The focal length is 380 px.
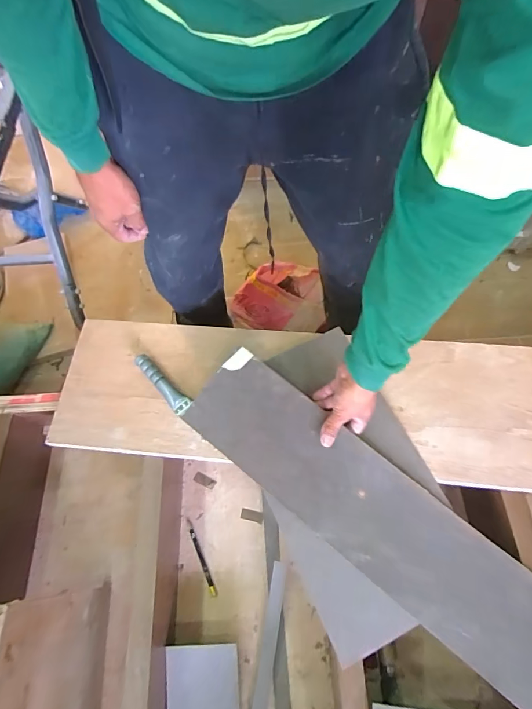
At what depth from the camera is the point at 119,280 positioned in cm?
122.7

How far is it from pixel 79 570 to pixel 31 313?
0.773m

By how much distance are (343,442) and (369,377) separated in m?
0.158

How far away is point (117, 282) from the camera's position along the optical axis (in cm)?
122.1

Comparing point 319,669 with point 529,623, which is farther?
point 319,669

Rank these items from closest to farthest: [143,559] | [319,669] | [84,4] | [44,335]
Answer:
[84,4], [143,559], [319,669], [44,335]

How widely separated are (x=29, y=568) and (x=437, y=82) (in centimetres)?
94.0

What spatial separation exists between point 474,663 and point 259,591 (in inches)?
13.96

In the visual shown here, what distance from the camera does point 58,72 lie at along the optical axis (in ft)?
1.269

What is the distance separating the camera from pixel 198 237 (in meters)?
0.626

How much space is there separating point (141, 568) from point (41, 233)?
1195 millimetres

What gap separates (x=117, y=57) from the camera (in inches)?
17.28

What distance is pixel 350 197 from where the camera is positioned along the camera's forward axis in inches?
22.58

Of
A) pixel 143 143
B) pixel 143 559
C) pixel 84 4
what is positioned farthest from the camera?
pixel 143 559

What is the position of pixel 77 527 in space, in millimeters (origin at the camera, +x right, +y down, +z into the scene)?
(-378, 349, 762)

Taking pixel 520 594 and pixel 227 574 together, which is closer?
pixel 520 594

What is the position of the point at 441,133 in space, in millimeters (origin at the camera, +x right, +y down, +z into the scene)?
(125, -157, 269)

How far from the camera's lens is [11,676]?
0.446 meters

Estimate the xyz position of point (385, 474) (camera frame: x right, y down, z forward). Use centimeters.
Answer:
(19.0, 19.1, 60.4)

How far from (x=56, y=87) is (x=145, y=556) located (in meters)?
0.629

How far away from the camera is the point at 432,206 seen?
0.312 meters

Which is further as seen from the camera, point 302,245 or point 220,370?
point 302,245

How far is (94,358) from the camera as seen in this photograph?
0.729 meters
